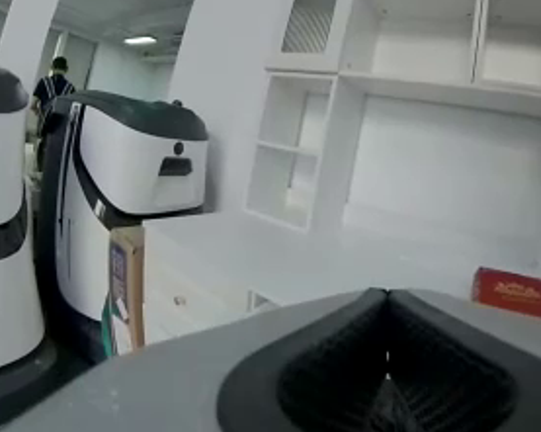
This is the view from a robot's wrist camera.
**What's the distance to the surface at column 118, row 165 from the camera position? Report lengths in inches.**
43.5 in

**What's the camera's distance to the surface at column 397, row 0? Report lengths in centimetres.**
75.7 cm

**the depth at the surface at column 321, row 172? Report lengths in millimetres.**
900 mm

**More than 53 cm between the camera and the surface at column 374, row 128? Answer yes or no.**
yes

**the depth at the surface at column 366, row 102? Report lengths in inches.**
39.9 in

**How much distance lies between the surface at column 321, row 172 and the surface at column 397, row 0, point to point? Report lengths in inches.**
25.7 in

